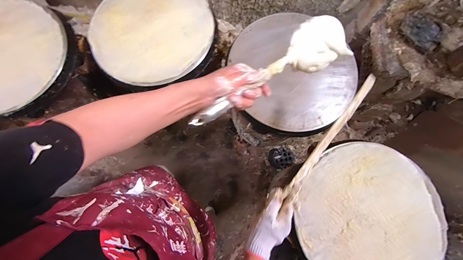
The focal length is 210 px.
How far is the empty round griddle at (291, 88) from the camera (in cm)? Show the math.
Opposite edges: (226, 62), (356, 62)
Actual span ≈ 39.1 cm
Apparent span = 356 − 226 = 130 px
Distance = focal length × actual span / apparent span = 210 × 39.1 / 130 = 63.2 cm
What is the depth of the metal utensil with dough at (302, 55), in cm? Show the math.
Opposite edges: (188, 124), (349, 49)
Actual span ≈ 32.6 cm
Apparent span = √((349 − 188)² + (124 − 49)²) = 178 px
Distance = focal length × actual span / apparent span = 210 × 32.6 / 178 = 38.5 cm
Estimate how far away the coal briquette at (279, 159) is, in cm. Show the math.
Opposite edges: (267, 158), (295, 158)
Actual span ≈ 13.0 cm
Apparent span = 295 − 267 = 28 px
Distance = focal length × actual span / apparent span = 210 × 13.0 / 28 = 97.5 cm
